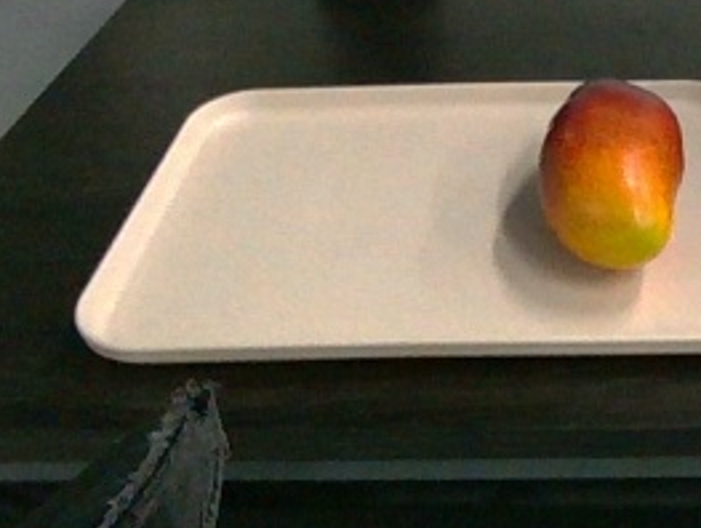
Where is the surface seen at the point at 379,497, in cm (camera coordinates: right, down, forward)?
(1.2, 8.6, 41.3)

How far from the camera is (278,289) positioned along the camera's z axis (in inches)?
18.83

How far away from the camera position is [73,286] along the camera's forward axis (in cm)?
50.5

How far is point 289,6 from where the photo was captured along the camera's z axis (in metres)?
0.74

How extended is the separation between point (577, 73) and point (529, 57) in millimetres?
38

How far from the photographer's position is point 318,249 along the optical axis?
0.50 m

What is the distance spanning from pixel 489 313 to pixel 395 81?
232 mm

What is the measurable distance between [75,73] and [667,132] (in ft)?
1.29

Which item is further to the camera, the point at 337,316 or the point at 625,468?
the point at 337,316

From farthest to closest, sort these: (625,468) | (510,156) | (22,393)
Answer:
(510,156)
(22,393)
(625,468)

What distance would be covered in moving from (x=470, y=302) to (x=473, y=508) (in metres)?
0.09

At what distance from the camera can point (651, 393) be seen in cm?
39.6

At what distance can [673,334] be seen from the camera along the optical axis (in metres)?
0.40

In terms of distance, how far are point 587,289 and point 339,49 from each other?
0.29 meters

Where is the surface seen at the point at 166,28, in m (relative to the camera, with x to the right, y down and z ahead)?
(-0.120, -0.159, 0.734)

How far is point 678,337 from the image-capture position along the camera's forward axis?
0.40m

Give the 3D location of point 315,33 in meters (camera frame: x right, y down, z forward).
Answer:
(-0.022, -0.151, 0.701)

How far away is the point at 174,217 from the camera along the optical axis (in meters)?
0.53

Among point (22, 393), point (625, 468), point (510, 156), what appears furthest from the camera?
point (510, 156)

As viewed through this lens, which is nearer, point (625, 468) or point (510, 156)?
point (625, 468)

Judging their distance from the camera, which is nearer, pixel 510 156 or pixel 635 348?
pixel 635 348

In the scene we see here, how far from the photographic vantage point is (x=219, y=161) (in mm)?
575

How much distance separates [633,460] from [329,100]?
29.8 centimetres
